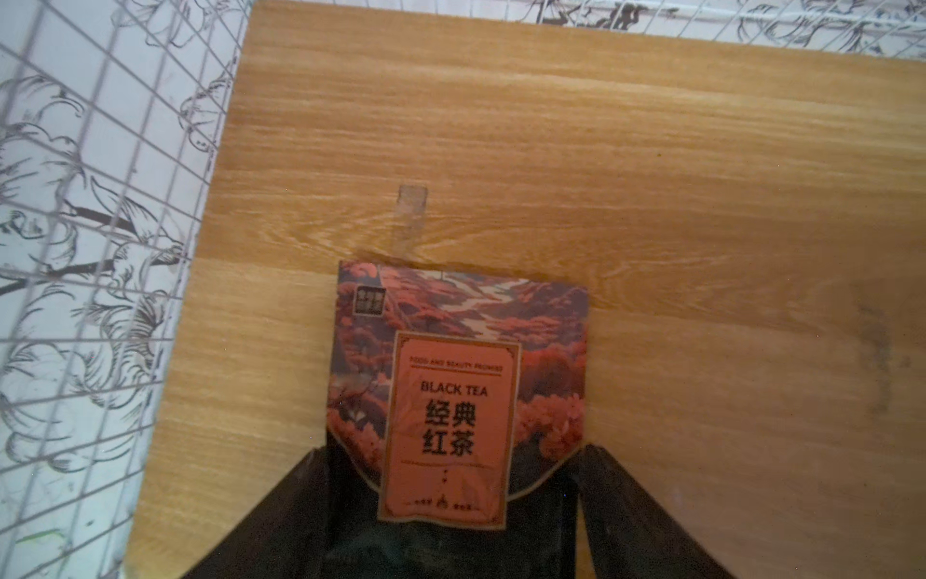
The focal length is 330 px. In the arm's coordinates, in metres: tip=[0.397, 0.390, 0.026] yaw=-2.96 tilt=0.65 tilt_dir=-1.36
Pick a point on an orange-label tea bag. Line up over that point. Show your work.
Orange-label tea bag: at (455, 377)
Where the gripper would land: (457, 470)
Offset right in the picture ~ 0.000 m
Offset up in the picture ~ 0.025 m
Picture right, in the arm's axes = (cos(yaw), sin(yaw)) = (cos(-2.96), sin(-2.96)) = (-0.984, -0.181)
Picture up, in the arm's axes = (-sin(yaw), cos(yaw)) = (0.181, -0.984)
Move = offset right * picture right + offset up * picture up = 0.000 * (-0.984, -0.181) + 0.025 * (0.181, -0.984) = (0.005, -0.025) m
Target = tip + move = (0.397, 0.390) + (0.005, -0.025) = (0.402, 0.365) m
Length of the move = sqrt(0.005**2 + (-0.025)**2) = 0.025 m
Already lined up (within 0.02 m)? 0.025 >= 0.02, so no
